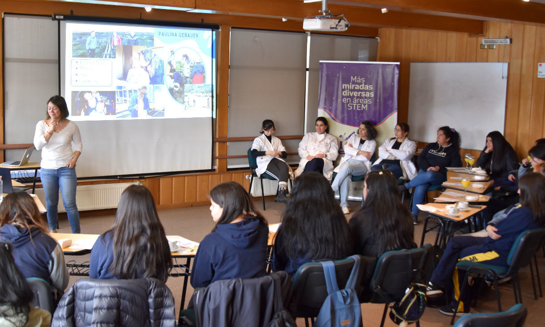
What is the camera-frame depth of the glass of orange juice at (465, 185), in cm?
508.6
